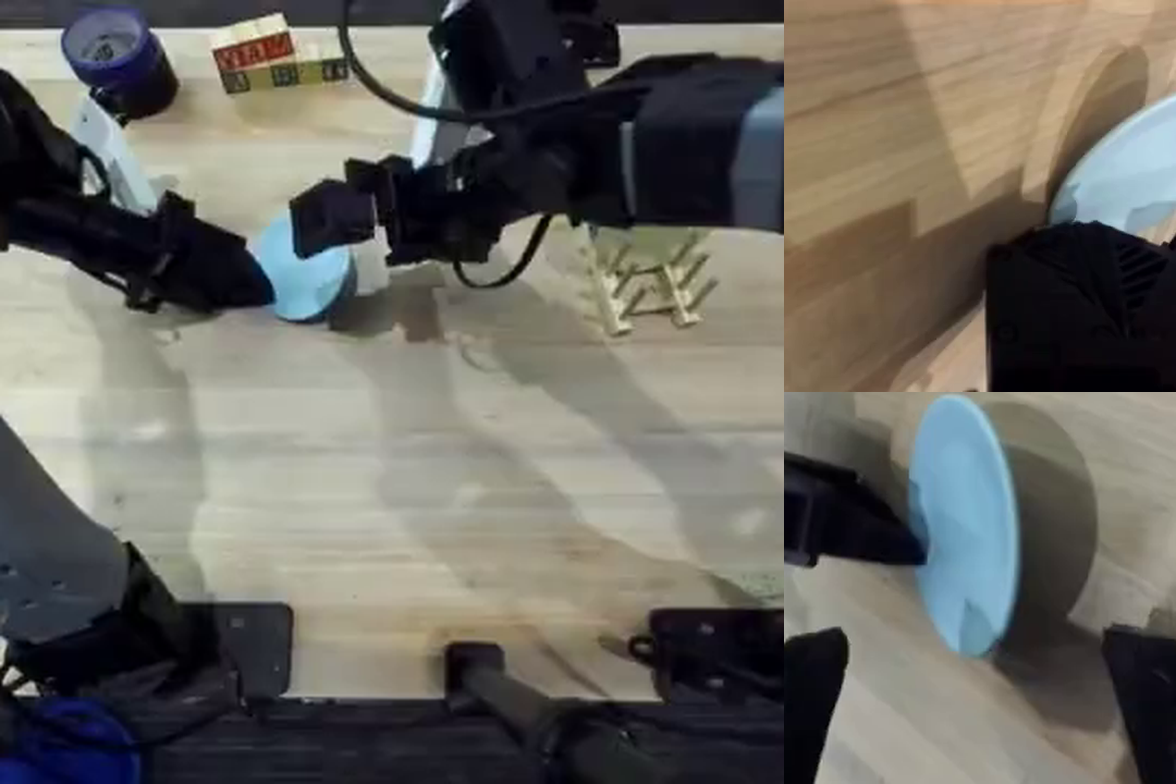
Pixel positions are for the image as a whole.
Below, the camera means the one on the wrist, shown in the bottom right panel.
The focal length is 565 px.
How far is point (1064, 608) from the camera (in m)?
0.255
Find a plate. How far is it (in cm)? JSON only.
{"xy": [965, 517], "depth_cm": 25.7}
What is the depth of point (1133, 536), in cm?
23.2
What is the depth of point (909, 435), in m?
0.299
